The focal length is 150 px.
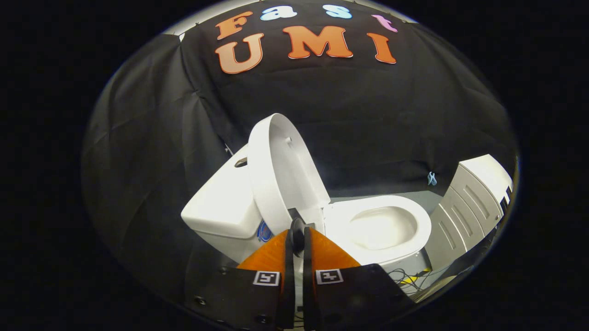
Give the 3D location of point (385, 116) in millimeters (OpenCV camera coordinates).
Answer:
(527, -383, 747)

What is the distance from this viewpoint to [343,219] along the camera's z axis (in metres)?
0.483

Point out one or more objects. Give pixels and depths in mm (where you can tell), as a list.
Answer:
- surrounding cloth wall [147, 152]
- cabinet [469, 202]
- open white seat [382, 225]: 536 mm
- white ceramic tank [221, 202]: 192 mm
- glossy white plastic toilet lid [281, 174]

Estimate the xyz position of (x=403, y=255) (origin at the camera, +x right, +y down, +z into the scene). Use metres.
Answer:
(0.300, 0.277, 0.282)

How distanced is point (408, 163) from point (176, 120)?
152.8 centimetres

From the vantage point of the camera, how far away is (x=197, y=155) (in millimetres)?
702

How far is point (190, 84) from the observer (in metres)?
0.583

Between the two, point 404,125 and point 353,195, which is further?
point 353,195

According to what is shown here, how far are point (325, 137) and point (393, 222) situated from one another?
0.651m

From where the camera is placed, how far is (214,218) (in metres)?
0.166

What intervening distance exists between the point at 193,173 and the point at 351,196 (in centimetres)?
112.3

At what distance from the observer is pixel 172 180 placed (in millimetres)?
561

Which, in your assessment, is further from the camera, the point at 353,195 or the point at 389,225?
the point at 353,195

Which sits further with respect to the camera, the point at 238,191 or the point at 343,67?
the point at 343,67

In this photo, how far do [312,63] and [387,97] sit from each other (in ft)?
1.593

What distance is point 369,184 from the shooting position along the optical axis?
105.7cm

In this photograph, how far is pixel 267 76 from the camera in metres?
0.661

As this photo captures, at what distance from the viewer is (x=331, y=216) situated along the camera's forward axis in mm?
506
